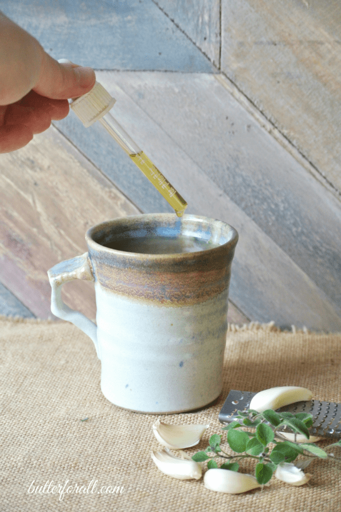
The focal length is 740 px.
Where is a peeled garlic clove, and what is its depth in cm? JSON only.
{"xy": [279, 397], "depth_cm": 39.9}
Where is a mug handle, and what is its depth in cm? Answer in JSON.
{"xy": [57, 301], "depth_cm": 43.8}
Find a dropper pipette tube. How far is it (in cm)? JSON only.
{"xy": [102, 114], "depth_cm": 41.6}
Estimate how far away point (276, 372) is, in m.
0.47
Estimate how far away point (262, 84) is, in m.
0.50
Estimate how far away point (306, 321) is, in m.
0.55
